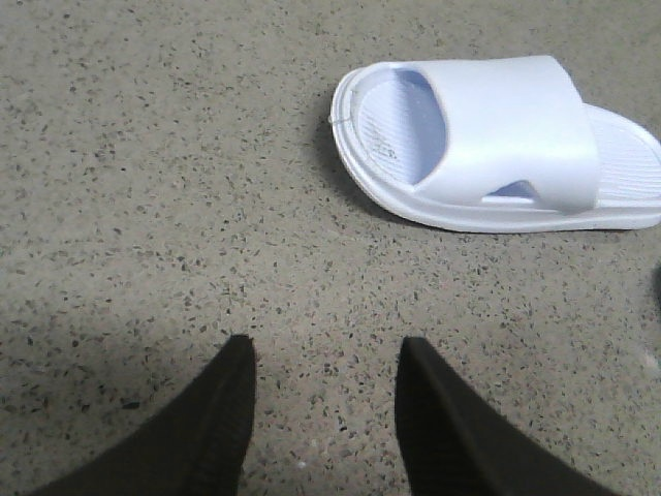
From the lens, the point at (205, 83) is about 9.8 in away.
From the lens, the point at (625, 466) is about 9.5 in away.
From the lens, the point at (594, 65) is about 16.0 in away.
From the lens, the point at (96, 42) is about 9.2 in away.
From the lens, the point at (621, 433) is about 9.8 in away.
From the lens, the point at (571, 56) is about 15.8 in away.
